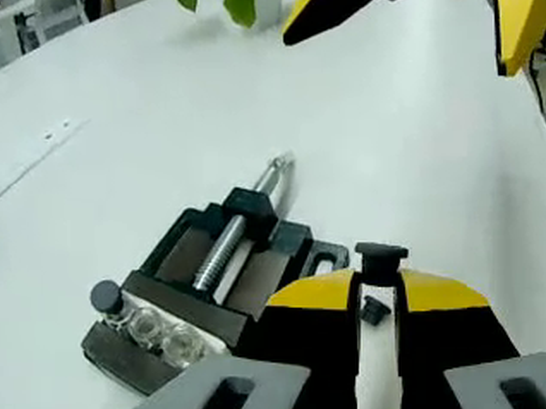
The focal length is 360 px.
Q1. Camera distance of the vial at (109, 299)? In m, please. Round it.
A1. 0.17

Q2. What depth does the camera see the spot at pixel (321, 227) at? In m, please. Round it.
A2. 0.27

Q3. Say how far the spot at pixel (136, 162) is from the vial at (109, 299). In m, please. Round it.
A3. 0.23

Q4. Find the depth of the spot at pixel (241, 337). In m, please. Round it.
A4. 0.17

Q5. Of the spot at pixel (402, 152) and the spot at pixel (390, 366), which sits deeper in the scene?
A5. spot at pixel (402, 152)

